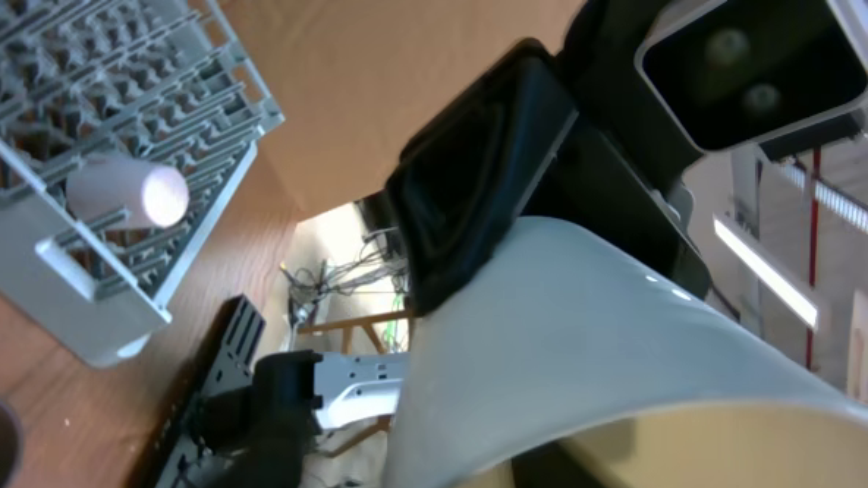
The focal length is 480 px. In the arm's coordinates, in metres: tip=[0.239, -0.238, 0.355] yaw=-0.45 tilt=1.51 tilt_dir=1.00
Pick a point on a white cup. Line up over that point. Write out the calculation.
White cup: at (116, 182)
Going straight down, the gripper lands: left of the image
Gap right in the image ≈ -0.021 m, ignoring height (the point only appears right of the landing spot because of the viewpoint)
Gap up in the image ≈ 0.336 m
Image right, in the arm's axes = (cos(yaw), sin(yaw)) = (cos(-0.45), sin(-0.45)) = (0.900, -0.435)
Image up, in the arm's axes = (-sin(yaw), cos(yaw)) = (0.435, 0.900)
Move = gap right · image right + gap up · image up = -0.021 · (0.900, -0.435) + 0.336 · (0.435, 0.900) = (0.127, 0.312) m
Target = tip + move = (0.239, -0.238) + (0.127, 0.312) = (0.366, 0.074) m
Distance to move = √(0.127² + 0.312²) = 0.337 m
Lined up to begin with (within 0.02 m)? 0.337 ≥ 0.02, so no
